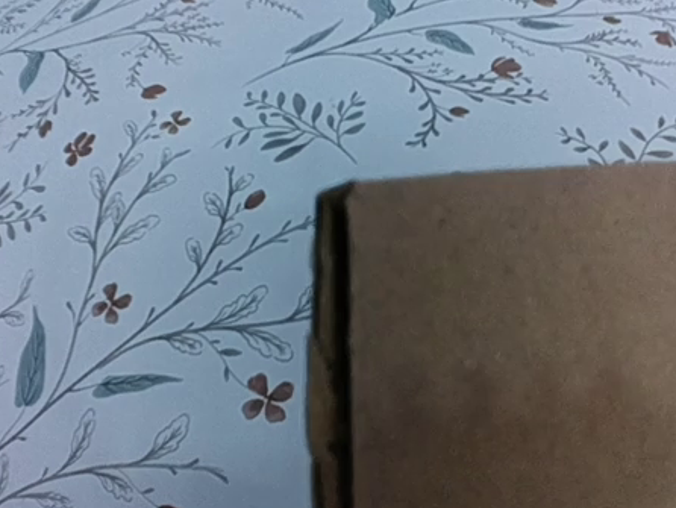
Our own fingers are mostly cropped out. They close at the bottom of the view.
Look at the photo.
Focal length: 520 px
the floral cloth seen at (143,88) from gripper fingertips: 0.189 metres
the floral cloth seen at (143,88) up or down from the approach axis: up
